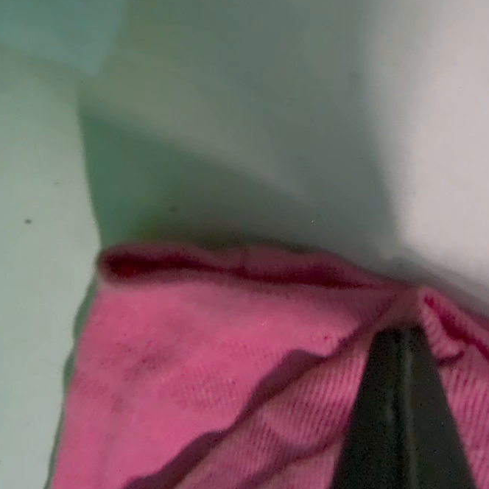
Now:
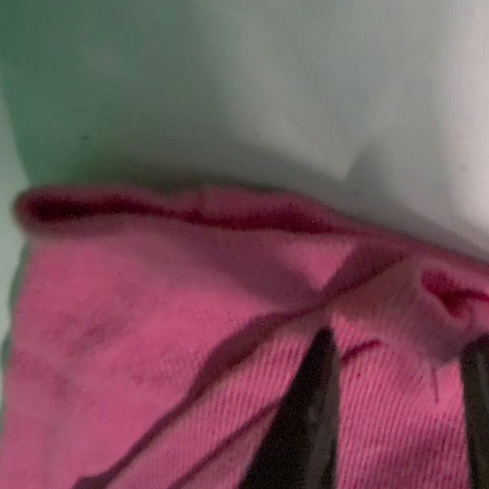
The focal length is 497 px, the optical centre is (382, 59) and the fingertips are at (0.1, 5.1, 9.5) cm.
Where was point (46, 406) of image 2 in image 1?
[103, 420]
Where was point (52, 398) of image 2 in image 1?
[109, 413]
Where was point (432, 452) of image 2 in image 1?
out of view
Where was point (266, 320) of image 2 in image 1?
[300, 360]
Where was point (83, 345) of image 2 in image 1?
[137, 371]
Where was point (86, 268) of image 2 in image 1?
[143, 306]
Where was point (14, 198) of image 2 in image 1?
[97, 254]
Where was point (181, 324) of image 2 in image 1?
[222, 358]
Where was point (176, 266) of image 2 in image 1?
[222, 312]
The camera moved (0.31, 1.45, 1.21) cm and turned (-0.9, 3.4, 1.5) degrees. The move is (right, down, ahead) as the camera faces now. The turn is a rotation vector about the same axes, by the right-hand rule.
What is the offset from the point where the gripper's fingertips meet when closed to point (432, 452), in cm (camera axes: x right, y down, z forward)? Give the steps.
Match in image 1: out of view, so can't triangulate
Estimated depth ≈ 11.2 cm
Right of the camera ≈ 1.1 cm
Down from the camera ≈ 8.3 cm
Offset = (right, down, depth) − fingertips = (1.1, 8.3, 11.2) − (0.1, 5.1, 9.5) = (1.0, 3.2, 1.7) cm
Would the fingertips close on that exact spot? no
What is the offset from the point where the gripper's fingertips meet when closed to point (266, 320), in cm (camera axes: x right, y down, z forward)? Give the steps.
Match in image 1: (300, 360)
Lens distortion: small, but non-square pixels can throw off triangulation
Estimated depth ≈ 9.3 cm
Right of the camera ≈ -2.2 cm
Down from the camera ≈ 4.6 cm
Offset = (right, down, depth) − fingertips = (-2.2, 4.6, 9.3) − (0.1, 5.1, 9.5) = (-2.3, -0.5, -0.2) cm
Would the fingertips close on that exact spot? maybe
